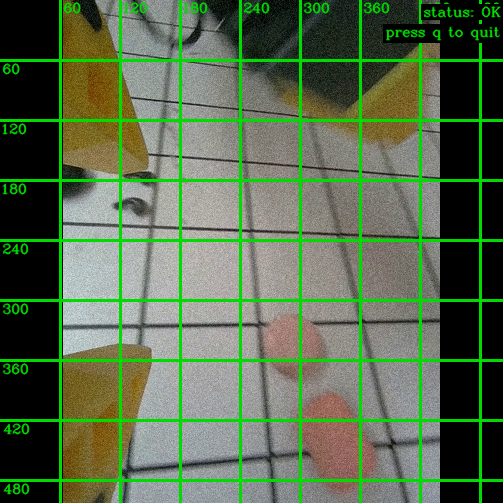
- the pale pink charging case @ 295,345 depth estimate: 25 centimetres.
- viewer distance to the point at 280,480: 22 centimetres.
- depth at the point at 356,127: 13 centimetres.
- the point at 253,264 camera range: 31 centimetres.
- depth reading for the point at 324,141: 42 centimetres.
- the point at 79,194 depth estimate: 31 centimetres.
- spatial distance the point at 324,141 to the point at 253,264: 22 centimetres.
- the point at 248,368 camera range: 26 centimetres.
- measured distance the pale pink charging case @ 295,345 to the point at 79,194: 25 centimetres.
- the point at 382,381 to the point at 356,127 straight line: 23 centimetres.
